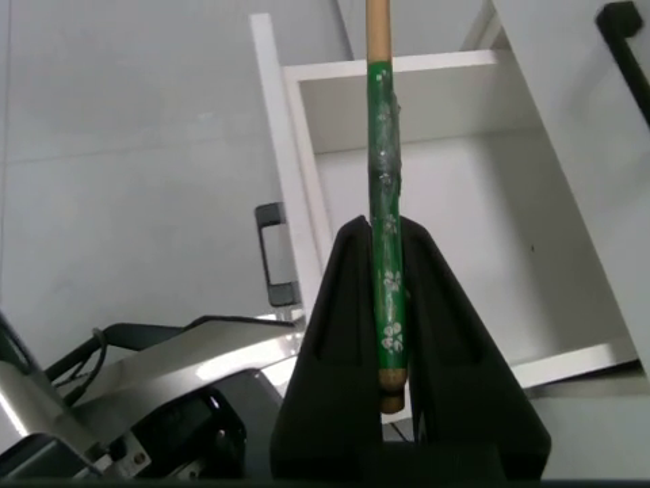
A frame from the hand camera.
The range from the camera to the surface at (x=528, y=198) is 20 in.
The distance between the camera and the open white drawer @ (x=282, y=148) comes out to 13 in.
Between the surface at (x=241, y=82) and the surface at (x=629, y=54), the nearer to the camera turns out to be the surface at (x=629, y=54).
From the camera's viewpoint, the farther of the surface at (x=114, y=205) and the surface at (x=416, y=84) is the surface at (x=114, y=205).
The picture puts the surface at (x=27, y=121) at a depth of 38 in.
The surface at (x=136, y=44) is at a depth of 39 in.
